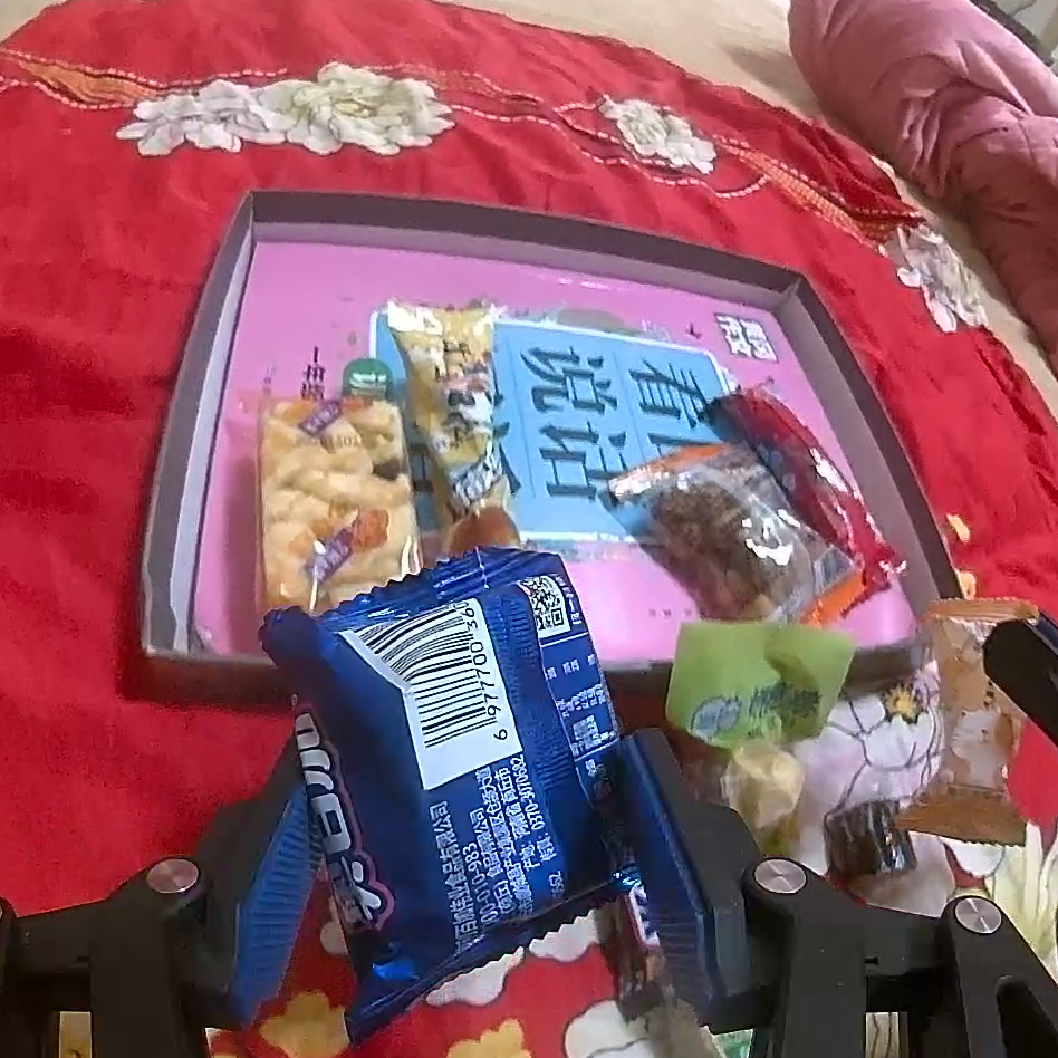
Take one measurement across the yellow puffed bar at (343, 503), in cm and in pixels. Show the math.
True span: about 4.4 cm
Opposite edges: (260, 506), (412, 502)
Apparent span = sqrt((412 - 260)^2 + (506 - 502)^2) = 152 px
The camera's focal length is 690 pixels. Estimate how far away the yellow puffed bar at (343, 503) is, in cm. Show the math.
Depth = focal length * true span / apparent span = 690 * 4.4 / 152 = 20.0 cm
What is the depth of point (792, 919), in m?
0.07
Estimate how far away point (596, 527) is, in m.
0.25
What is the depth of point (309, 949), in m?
0.16
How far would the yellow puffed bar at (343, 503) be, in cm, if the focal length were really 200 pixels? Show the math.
Depth = focal length * true span / apparent span = 200 * 4.4 / 152 = 5.8 cm
